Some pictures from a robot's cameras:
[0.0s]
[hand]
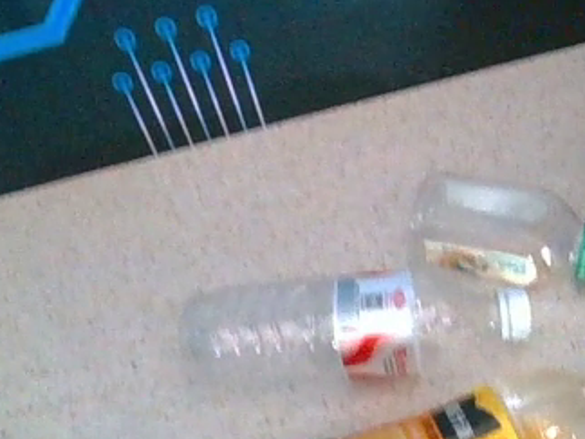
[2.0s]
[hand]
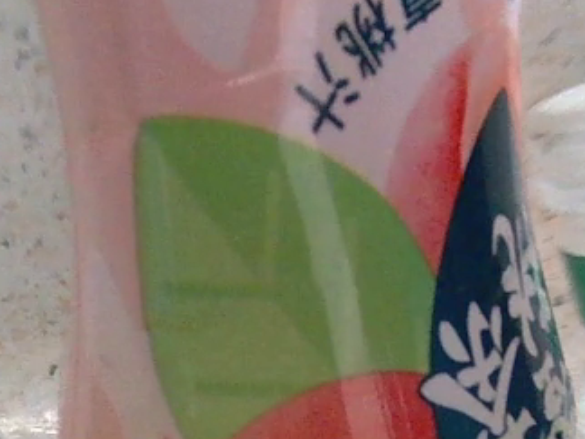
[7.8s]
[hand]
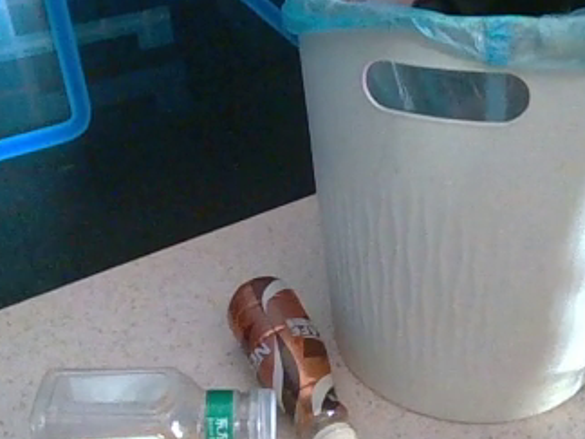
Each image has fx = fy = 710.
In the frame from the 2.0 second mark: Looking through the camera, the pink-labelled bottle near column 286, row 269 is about 2.4 inches away.
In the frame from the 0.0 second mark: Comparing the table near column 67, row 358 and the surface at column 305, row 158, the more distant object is the surface at column 305, row 158.
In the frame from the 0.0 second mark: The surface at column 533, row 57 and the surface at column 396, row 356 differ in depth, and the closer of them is the surface at column 396, row 356.
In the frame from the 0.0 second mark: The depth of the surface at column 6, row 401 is 20.9 inches.
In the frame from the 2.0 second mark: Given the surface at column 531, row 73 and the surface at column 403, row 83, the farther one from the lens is the surface at column 531, row 73.
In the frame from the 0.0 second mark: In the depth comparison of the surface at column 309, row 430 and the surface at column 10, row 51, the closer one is the surface at column 309, row 430.
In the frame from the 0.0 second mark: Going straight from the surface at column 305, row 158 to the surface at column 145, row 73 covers 6.4 inches.
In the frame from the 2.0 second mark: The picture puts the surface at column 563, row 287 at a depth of 6.5 inches.
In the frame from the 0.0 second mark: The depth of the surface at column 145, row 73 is 25.3 inches.
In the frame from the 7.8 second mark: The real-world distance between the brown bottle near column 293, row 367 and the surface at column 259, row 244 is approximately 9.5 inches.
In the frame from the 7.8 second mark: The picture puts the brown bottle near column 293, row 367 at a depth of 19.8 inches.
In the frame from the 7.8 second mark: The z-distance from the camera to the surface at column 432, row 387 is 19.4 inches.
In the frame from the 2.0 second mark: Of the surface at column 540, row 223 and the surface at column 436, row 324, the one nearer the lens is the surface at column 436, row 324.
